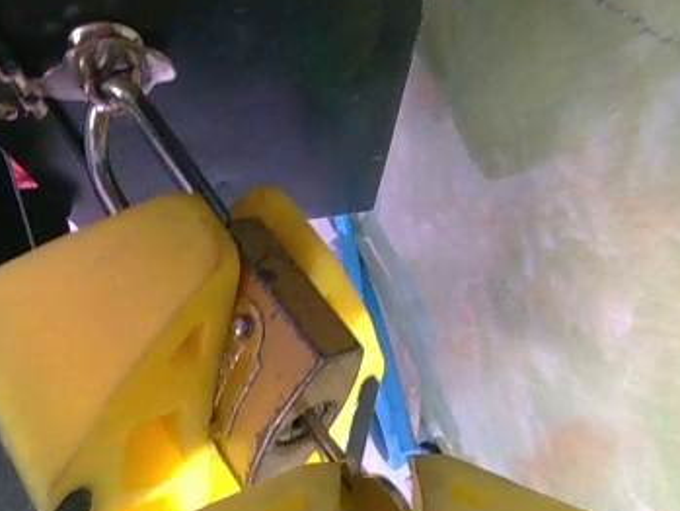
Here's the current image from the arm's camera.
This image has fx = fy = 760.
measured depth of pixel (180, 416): 10 cm
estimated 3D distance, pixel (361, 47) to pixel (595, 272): 7 cm
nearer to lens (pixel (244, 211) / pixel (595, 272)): Pixel (244, 211)
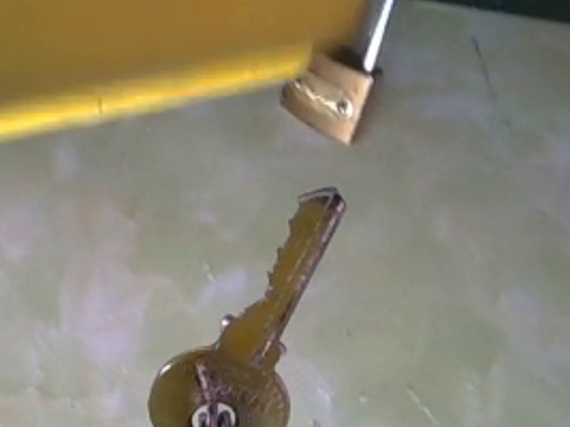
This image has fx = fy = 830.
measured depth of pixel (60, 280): 28 cm
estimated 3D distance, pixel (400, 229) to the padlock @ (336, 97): 5 cm
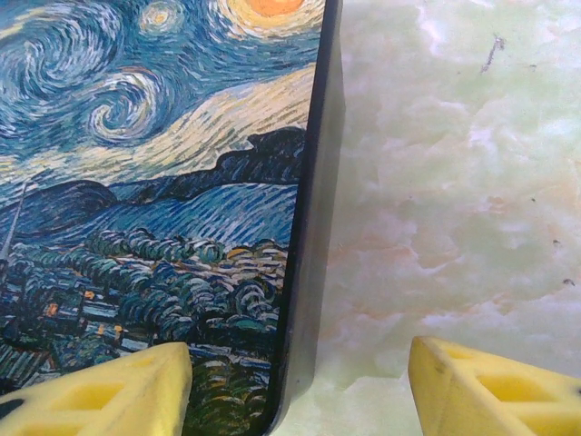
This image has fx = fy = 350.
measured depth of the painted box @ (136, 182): 12 cm
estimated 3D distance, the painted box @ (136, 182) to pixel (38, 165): 4 cm
